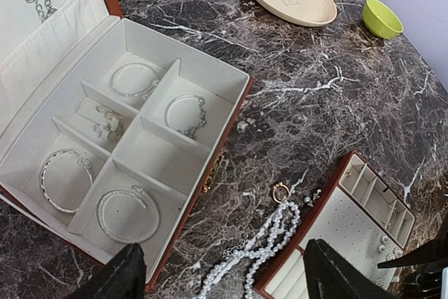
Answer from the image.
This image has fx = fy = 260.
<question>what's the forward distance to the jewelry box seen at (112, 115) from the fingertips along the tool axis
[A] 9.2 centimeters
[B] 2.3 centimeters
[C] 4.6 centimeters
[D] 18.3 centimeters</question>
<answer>D</answer>
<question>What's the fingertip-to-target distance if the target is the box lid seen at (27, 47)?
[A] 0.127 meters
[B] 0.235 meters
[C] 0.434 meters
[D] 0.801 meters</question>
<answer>B</answer>
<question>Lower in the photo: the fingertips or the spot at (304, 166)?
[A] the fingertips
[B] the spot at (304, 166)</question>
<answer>A</answer>
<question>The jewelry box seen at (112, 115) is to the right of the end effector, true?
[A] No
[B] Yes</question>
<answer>A</answer>
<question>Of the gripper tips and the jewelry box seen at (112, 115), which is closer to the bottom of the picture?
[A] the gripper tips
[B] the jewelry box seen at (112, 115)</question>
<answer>A</answer>
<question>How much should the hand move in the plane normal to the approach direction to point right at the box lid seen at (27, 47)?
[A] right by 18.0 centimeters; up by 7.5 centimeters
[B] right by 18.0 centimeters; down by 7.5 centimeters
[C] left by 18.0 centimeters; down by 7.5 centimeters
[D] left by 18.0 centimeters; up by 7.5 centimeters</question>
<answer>D</answer>
